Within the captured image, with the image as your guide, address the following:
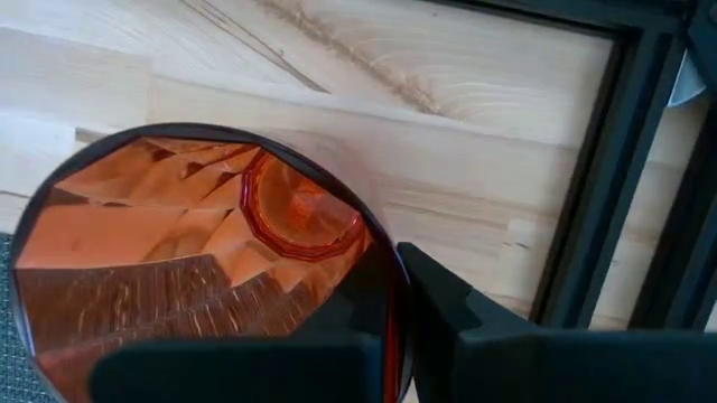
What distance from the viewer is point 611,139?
0.17 meters

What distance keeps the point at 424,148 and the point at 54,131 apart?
0.669 feet

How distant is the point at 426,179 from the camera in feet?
0.65

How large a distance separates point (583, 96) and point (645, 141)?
3.6cm

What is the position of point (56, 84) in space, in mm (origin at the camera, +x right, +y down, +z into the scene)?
(-162, -63, 195)

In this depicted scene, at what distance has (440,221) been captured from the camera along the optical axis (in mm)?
200

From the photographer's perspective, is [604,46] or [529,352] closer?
[529,352]

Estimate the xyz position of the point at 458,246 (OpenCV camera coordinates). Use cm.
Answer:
(5.7, 2.6, 20.3)

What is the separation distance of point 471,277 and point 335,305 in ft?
0.51

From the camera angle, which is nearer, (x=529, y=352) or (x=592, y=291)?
(x=529, y=352)

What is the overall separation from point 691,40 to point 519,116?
0.08 metres

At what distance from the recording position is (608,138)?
176 millimetres

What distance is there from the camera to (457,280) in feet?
0.26

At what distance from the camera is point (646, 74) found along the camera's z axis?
170 millimetres

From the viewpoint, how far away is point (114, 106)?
19.6 cm

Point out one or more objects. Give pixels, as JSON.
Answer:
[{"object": "cup", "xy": [213, 263]}]

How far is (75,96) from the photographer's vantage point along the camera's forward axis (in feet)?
0.64

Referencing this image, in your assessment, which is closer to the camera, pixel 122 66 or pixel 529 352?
pixel 529 352
